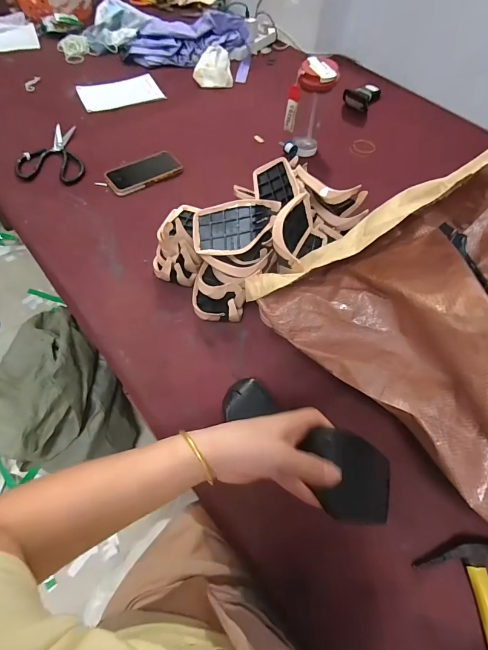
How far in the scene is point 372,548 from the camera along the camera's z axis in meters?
0.430

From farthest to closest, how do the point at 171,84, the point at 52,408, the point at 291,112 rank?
the point at 171,84 > the point at 52,408 > the point at 291,112

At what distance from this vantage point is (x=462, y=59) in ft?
3.310

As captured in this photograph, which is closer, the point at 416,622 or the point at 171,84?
the point at 416,622

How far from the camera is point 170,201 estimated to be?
75.5 cm

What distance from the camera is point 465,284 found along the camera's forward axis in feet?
1.202

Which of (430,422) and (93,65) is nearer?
(430,422)

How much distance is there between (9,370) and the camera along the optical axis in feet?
2.996

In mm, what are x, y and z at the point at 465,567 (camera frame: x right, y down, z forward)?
(276, 303, 428)

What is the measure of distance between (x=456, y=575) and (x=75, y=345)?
899 mm

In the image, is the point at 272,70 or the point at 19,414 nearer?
the point at 19,414

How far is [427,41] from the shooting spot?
1.056 m

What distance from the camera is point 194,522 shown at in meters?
0.485

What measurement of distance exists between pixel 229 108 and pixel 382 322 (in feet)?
2.596

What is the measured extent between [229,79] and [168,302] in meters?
0.775

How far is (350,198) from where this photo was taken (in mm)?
575

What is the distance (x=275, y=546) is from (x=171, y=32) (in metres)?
1.298

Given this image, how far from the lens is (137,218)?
27.81 inches

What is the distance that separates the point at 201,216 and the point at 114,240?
0.728 ft

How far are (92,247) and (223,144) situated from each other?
452mm

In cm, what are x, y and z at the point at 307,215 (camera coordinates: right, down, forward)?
(10.8, -18.6, 57.9)

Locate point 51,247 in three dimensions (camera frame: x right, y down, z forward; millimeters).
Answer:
(-371, -149, 661)

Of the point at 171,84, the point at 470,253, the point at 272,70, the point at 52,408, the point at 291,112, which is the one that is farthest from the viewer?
the point at 272,70
